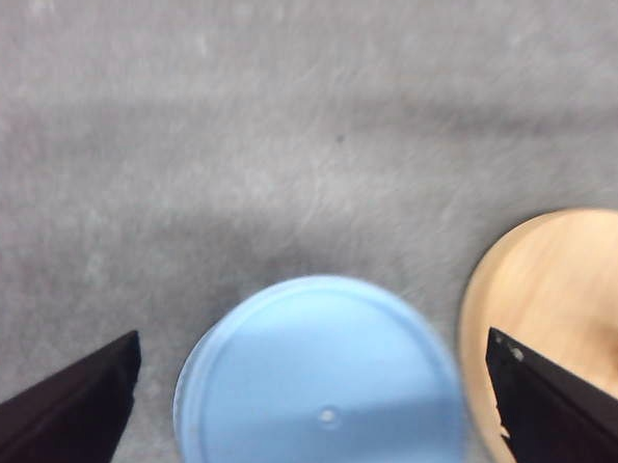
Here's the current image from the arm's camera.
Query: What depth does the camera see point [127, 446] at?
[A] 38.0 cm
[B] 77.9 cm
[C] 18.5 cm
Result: [C]
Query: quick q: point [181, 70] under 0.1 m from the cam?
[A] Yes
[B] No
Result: [B]
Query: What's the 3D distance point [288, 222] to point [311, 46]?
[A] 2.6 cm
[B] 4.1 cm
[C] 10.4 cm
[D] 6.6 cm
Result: [C]
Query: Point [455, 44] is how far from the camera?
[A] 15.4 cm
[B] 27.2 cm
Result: [B]
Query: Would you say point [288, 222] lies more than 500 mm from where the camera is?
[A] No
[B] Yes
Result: [A]
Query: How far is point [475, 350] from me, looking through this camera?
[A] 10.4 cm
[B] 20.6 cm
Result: [B]
